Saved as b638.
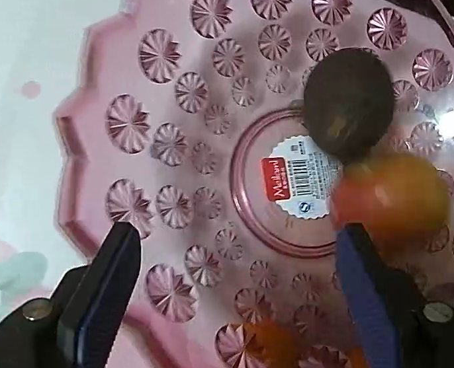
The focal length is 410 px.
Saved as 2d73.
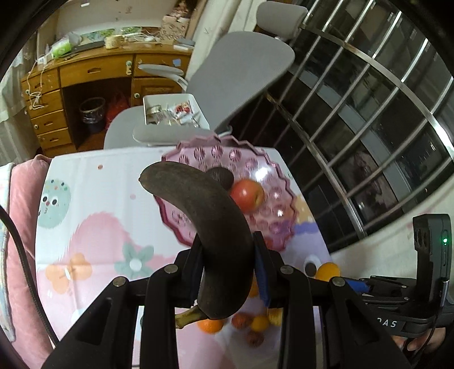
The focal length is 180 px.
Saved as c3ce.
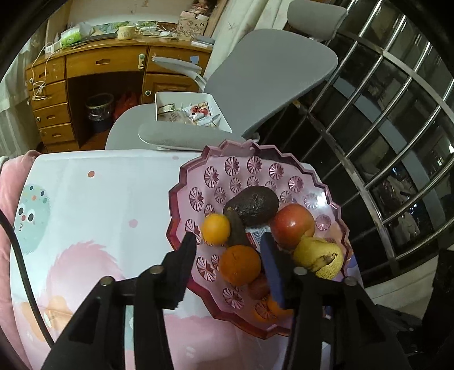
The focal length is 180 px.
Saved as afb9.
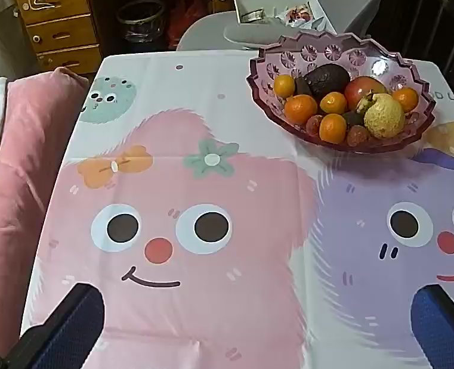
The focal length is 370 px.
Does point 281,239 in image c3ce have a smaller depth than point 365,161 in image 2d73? yes
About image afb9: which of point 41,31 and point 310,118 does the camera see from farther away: point 41,31
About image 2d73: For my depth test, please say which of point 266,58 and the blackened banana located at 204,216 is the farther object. point 266,58
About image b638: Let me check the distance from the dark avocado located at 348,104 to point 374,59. 1.3 inches
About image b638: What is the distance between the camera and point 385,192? 7.9 inches
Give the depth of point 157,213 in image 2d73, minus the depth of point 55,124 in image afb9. -18.7 inches
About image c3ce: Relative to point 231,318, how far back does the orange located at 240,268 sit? 1.5 inches
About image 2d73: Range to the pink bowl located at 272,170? 15.2 inches
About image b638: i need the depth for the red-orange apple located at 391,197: 7.8 inches
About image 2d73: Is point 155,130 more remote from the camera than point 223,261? yes
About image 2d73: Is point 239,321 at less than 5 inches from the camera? no
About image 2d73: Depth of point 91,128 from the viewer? 39.8 inches
